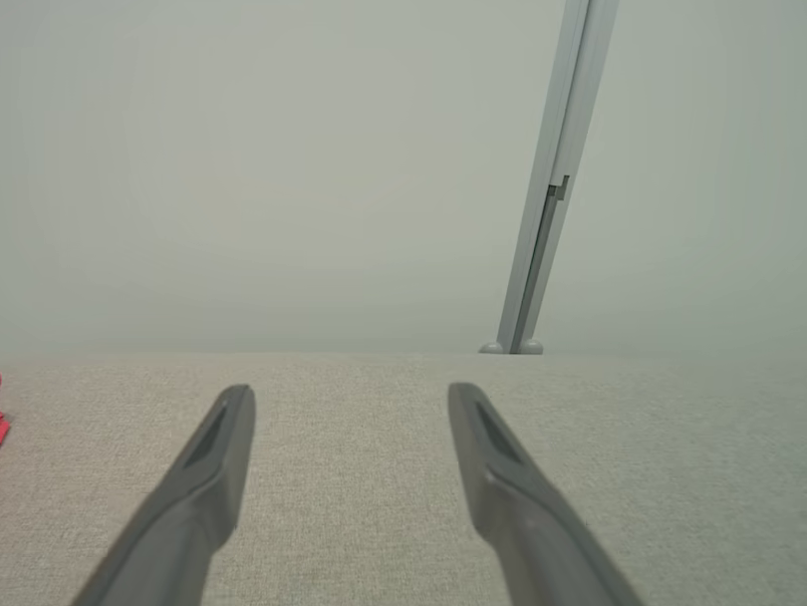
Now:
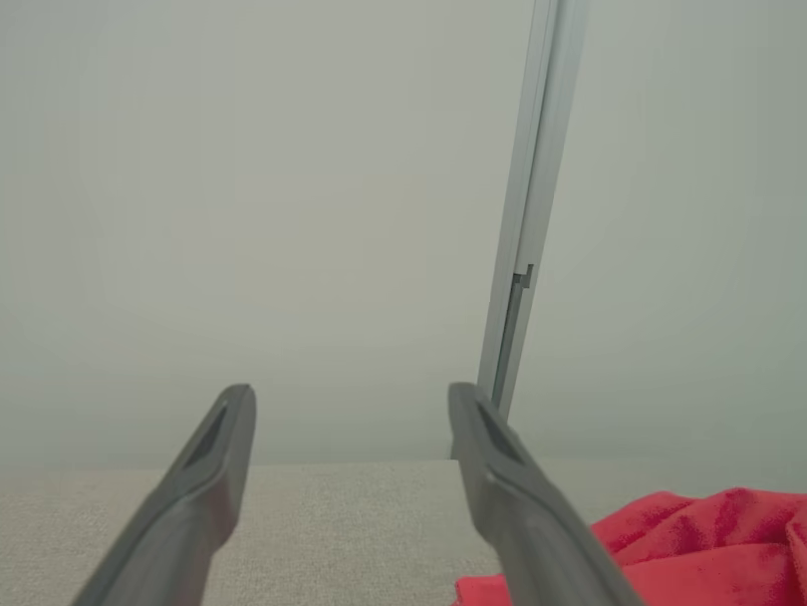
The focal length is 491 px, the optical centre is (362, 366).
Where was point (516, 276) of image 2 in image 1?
[551, 188]
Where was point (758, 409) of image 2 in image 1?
[784, 333]
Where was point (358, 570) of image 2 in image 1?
[398, 420]
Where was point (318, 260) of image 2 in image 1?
[357, 167]
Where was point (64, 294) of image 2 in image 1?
[118, 197]
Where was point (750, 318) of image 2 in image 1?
[784, 239]
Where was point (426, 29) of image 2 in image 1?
out of view
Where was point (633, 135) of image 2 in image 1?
[679, 42]
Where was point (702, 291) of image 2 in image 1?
[738, 209]
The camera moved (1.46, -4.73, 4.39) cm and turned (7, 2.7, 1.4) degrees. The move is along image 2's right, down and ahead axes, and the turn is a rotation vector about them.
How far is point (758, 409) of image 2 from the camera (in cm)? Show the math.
Match in image 1: (784, 333)
Lens distortion: too large to triangulate
Depth ≈ 83.7 cm
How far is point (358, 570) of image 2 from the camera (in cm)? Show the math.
Match in image 1: (398, 420)
Lens distortion: small
Without the rotation = (398, 420) rotated by (-7, -2.7, -1.4) degrees = (377, 481)
Disparity in y = 481 - 570 = -89 px
Pixels from centre = 481 - 366 = 115 px
Depth = (focal length × move down - pixels from centre × move ahead) / disparity = (491 × (-4.73) - 115 × 4.39) / (-89) = (-2322.43 - 504.85) / (-89) = -2827.28 / (-89) = 31.8 cm
